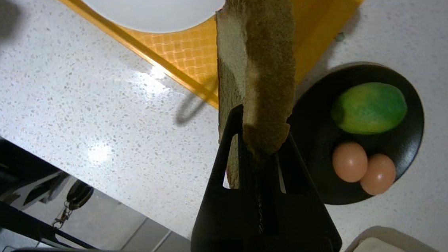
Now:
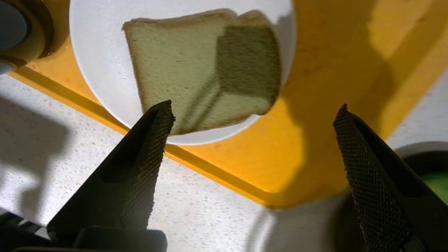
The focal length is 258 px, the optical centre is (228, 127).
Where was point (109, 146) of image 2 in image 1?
[65, 34]
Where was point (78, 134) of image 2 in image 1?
[31, 17]
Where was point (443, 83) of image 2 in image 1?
[375, 5]
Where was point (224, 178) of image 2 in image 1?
[180, 77]
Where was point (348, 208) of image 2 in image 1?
[293, 122]
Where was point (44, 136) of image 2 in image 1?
out of view
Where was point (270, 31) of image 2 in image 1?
out of view
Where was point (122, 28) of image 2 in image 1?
out of view
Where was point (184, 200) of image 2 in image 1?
[139, 103]
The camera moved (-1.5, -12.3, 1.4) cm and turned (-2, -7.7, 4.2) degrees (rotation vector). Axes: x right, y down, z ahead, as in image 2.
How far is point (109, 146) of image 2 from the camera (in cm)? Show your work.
Match in image 1: (65, 34)
Lens distortion: small
Corrected for the turn = (65, 34) rotated by (2, 7.7, -4.2) degrees = (102, 41)
Parallax in y = 41 - 146 = -105 px
Pixels from centre = 41 - 127 = -86 px
Depth = (focal length * move down - pixels from centre * move ahead) / parallax = (258 * (-12.3) - (-86) * 1.4) / (-105) = (-3173.4 - (-120.4)) / (-105) = -3053 / (-105) = 29.1 cm
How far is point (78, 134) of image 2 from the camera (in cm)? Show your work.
Match in image 1: (31, 17)
Lens distortion: small
Corrected for the turn = (31, 17) rotated by (2, 7.7, -4.2) degrees = (72, 29)
Parallax in y = 29 - 134 = -105 px
Pixels from centre = 29 - 127 = -98 px
Depth = (focal length * move down - pixels from centre * move ahead) / parallax = (258 * (-12.3) - (-98) * 1.4) / (-105) = (-3173.4 - (-137.2)) / (-105) = -3036.2 / (-105) = 28.9 cm
